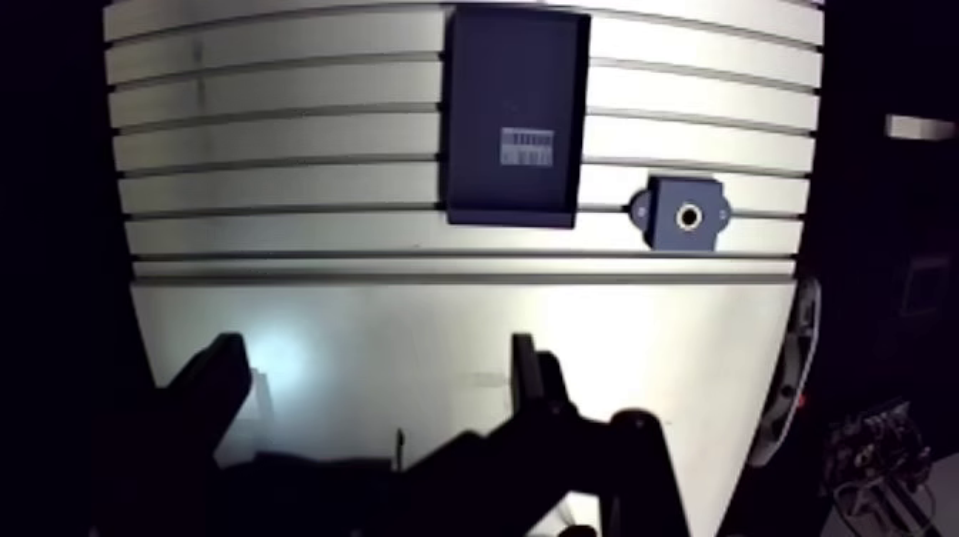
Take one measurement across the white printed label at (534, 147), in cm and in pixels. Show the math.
True size ≈ 5.0 cm
Endpoints: (501, 146), (553, 148)
Size in pixels = √((553 - 501)² + (148 - 146)²) = 52 px
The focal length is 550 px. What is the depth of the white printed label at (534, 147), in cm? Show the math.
Distance = focal length × true size / size in pixels = 550 × 5.0 / 52 = 52.9 cm
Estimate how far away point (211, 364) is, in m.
0.144
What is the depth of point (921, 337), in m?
1.768
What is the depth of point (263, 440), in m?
0.640
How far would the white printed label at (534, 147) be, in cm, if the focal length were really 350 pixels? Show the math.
Distance = focal length × true size / size in pixels = 350 × 5.0 / 52 = 33.7 cm
